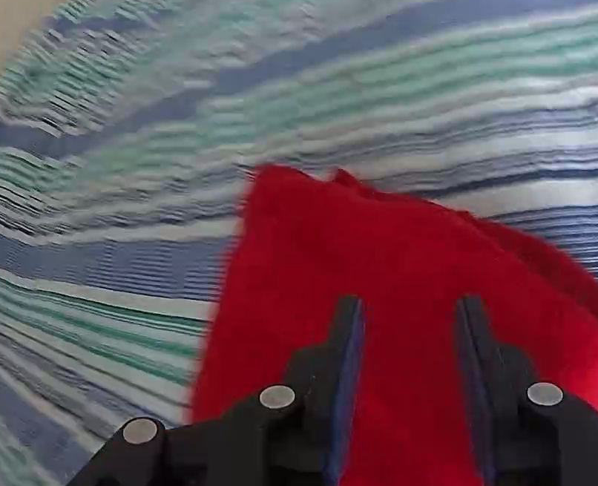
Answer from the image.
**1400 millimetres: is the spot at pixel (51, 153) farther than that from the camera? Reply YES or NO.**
NO

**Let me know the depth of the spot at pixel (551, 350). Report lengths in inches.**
6 inches from the camera.

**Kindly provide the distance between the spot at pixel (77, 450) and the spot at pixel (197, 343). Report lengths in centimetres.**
18 centimetres

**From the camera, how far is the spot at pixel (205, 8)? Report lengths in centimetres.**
68 centimetres, roughly.

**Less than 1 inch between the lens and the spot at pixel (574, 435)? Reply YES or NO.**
NO

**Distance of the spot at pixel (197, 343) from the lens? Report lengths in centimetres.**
Approximately 29 centimetres.

